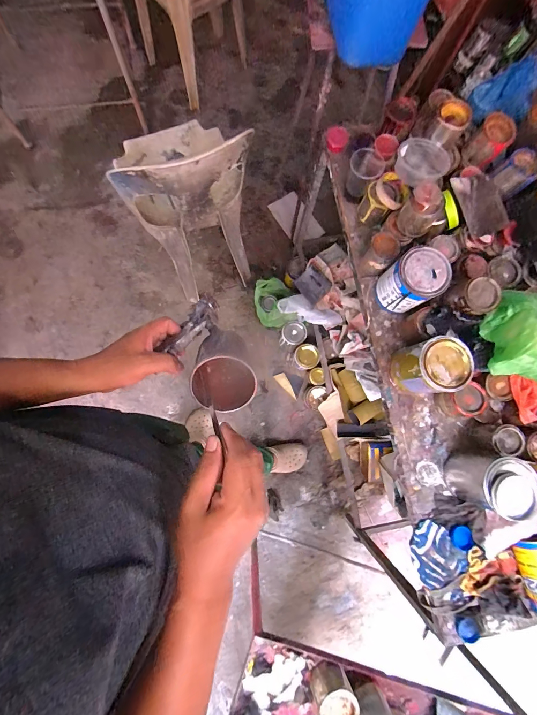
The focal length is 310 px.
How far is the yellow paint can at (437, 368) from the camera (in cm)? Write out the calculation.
Opposite edges: (389, 369), (474, 362)
Physical size ≈ 17.7 cm
Apparent size = √((474 − 389)² + (369 − 362)²) = 85 px
Depth = focal length × physical size ÷ apparent size = 310 × 17.7 ÷ 85 = 64.6 cm
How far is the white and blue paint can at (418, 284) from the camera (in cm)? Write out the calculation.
Opposite edges: (375, 297), (449, 260)
Physical size ≈ 17.6 cm
Apparent size = √((449 − 375)² + (297 − 260)²) = 83 px
Depth = focal length × physical size ÷ apparent size = 310 × 17.6 ÷ 83 = 65.7 cm
